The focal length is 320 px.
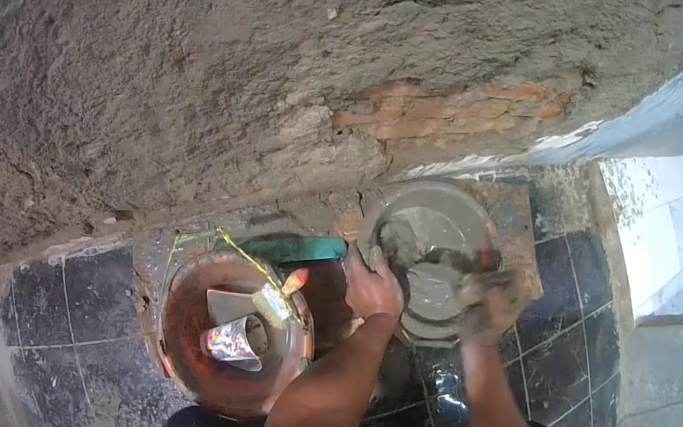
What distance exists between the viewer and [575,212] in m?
0.891

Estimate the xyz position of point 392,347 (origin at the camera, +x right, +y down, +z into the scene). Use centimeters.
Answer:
(11.2, 31.3, 70.3)

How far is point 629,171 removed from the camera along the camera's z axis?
912 mm

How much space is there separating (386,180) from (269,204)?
28.2 centimetres

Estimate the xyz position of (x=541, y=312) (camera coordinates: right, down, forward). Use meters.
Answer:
(0.582, 0.295, 0.782)

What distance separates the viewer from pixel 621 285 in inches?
31.90

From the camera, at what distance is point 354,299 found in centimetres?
53.5

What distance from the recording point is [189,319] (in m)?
0.558

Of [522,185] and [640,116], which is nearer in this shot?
[640,116]

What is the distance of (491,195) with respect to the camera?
836 mm

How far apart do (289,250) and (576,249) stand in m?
0.911

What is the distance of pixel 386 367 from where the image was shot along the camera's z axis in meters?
0.690

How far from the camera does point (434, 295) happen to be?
1.916 ft

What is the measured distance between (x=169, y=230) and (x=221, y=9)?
61.1cm

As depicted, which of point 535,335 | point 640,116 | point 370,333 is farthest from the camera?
point 535,335

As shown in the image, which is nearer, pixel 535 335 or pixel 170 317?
pixel 170 317

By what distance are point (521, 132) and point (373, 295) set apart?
48.6 centimetres

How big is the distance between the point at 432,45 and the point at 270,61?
177 mm

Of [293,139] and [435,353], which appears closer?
[293,139]

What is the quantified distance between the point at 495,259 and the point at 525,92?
332 millimetres

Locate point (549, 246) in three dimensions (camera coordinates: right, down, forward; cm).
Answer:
(65.6, 10.4, 86.7)

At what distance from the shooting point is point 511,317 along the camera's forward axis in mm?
362

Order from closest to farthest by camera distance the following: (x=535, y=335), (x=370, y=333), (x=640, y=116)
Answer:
(x=370, y=333) < (x=640, y=116) < (x=535, y=335)
